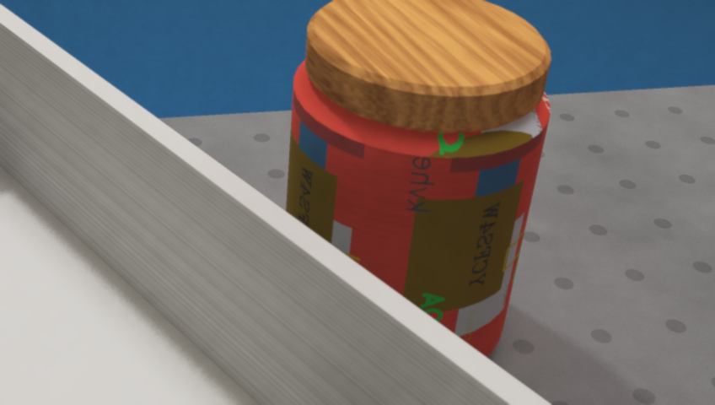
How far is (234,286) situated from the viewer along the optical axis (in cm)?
31.5

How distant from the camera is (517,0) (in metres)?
2.581

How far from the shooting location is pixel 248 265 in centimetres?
30.5

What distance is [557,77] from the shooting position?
7.308ft

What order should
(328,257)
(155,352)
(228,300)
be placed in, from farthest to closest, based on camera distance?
1. (155,352)
2. (228,300)
3. (328,257)

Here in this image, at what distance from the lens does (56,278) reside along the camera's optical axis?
1.225ft

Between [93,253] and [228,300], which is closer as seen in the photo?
[228,300]

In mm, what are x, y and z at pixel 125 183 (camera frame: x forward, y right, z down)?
(348, -80, -7)

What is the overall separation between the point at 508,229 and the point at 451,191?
3.2cm

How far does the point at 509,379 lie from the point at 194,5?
7.314 feet

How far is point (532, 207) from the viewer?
44.7cm

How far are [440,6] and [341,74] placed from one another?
0.190ft

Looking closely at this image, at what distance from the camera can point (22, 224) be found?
39.9 centimetres

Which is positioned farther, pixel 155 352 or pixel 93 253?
pixel 93 253

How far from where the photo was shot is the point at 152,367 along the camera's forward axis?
1.112 ft

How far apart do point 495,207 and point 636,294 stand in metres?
0.120

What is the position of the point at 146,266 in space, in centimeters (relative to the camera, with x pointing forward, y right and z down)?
(35.7, -7.4, 2.2)

